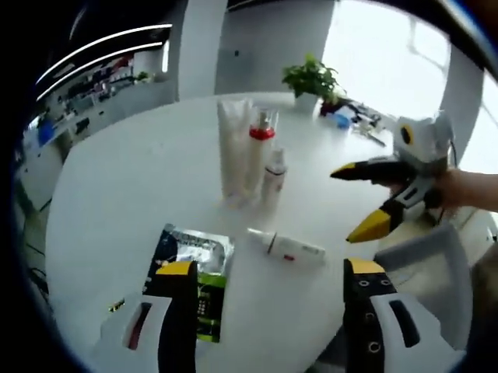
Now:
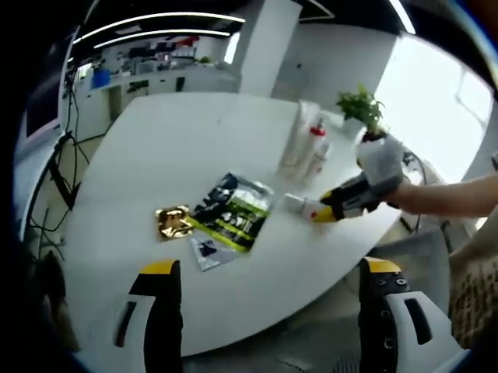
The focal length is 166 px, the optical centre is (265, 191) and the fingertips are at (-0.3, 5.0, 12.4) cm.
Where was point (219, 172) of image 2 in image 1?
[156, 233]
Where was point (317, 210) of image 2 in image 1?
[289, 253]
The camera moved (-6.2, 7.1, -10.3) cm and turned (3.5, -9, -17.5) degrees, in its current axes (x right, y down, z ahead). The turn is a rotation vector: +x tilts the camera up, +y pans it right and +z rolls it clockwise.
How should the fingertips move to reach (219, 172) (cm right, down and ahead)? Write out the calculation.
Same point in image 1: (156, 233)
Lens distortion: too large to triangulate
Estimated depth ≈ 34.7 cm
Right of the camera ≈ -10.1 cm
Down from the camera ≈ -4.0 cm
From the fingertips = (right, down, depth) − fingertips = (-10.1, -4.0, 34.7) − (-0.3, 5.0, 12.4) = (-9.8, -9.0, 22.3) cm
Between the fingers? no
